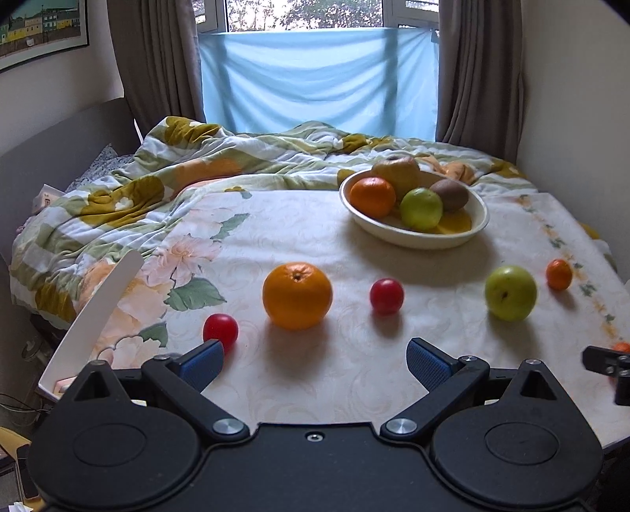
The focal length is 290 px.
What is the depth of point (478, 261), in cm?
30.3
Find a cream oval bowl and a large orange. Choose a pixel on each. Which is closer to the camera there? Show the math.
Cream oval bowl: at (388, 230), depth ≈ 29.6 cm
Large orange: at (296, 290), depth ≈ 22.2 cm
Comparison: 22.2 < 29.6
Closer to the camera: large orange
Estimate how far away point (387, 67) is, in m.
1.229
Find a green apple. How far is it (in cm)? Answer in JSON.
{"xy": [510, 286], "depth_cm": 21.5}
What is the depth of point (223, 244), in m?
0.348
